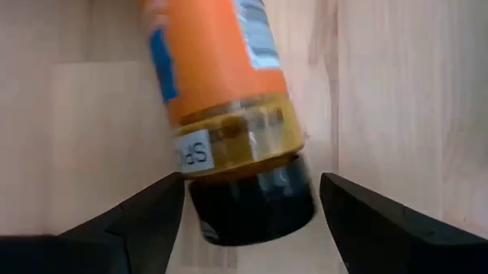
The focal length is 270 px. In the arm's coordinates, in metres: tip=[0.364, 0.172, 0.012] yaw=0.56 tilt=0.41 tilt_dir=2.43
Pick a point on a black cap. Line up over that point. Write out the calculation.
Black cap: pixel (251, 204)
Spot straight below the gripper: (254, 180)
Gap right in the image ≈ 0.000 m
Gap up in the image ≈ -0.004 m
Image right, in the arm's axes = (cos(yaw), sin(yaw)) = (cos(0.56), sin(0.56)) = (0.847, 0.531)
Image up, in the arm's axes = (-sin(yaw), cos(yaw)) = (-0.531, 0.847)
Move = gap right × image right + gap up × image up = 0.000 × (0.847, 0.531) + (-0.004) × (-0.531, 0.847) = (0.002, -0.003) m
New position = tip + move = (0.364, 0.172) + (0.002, -0.003) = (0.366, 0.169) m
Distance to move = √(0.002² + (-0.003)²) = 0.004 m
Already lined up (within 0.02 m)? 0.004 < 0.02, so yes
